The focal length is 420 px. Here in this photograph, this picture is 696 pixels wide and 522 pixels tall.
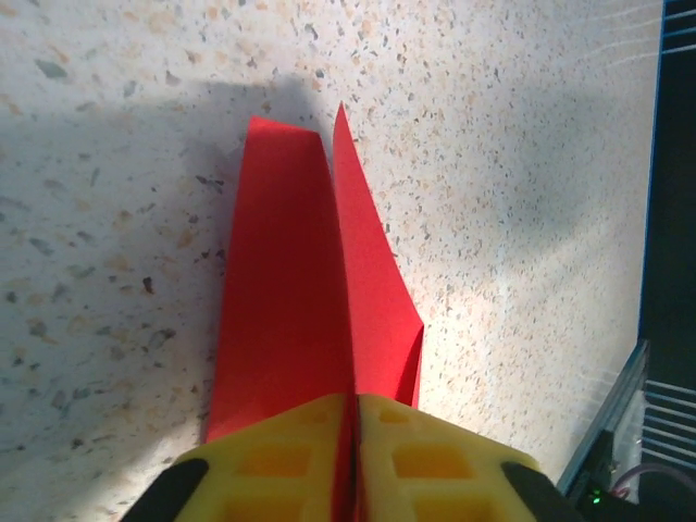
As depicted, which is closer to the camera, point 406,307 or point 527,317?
point 406,307

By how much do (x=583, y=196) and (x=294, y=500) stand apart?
314mm

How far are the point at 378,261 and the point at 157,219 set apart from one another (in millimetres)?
73

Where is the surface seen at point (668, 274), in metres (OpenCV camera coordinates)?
(0.422, 0.019, 0.551)

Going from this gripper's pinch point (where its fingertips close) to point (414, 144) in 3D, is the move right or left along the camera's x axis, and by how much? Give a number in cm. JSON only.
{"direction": "right", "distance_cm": 2.2}

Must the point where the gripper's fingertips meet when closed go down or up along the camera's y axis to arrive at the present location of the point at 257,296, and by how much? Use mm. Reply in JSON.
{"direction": "up", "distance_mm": 25}

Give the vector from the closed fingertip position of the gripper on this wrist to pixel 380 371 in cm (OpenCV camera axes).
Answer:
(1.0, 0.4, 5.3)

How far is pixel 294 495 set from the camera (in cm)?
5.6

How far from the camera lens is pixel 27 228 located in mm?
72

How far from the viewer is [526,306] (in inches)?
9.61

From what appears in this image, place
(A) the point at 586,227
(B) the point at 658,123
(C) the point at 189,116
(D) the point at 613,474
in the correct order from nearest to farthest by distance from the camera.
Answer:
(C) the point at 189,116, (A) the point at 586,227, (D) the point at 613,474, (B) the point at 658,123

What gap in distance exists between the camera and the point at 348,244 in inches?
5.10

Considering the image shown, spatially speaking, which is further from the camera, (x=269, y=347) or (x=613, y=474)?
(x=613, y=474)

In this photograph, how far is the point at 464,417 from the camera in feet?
0.657

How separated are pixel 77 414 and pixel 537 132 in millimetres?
238

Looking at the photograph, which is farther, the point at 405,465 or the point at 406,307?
the point at 406,307

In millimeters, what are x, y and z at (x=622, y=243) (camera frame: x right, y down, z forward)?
(268, -17, 409)

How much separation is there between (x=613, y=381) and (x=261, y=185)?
48.2 centimetres

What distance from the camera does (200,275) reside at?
3.79 inches

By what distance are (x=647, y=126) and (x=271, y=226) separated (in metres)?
0.497

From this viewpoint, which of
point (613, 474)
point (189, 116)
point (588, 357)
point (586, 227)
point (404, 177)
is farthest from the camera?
point (613, 474)

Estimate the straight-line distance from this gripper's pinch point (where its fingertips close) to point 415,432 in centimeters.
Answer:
2.5

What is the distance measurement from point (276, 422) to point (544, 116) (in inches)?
9.00

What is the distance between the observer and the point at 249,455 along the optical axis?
6.7cm

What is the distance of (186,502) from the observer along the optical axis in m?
0.053

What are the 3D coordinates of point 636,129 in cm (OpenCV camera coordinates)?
(28.1, -12.7, 40.7)

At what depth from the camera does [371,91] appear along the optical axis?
5.16 inches
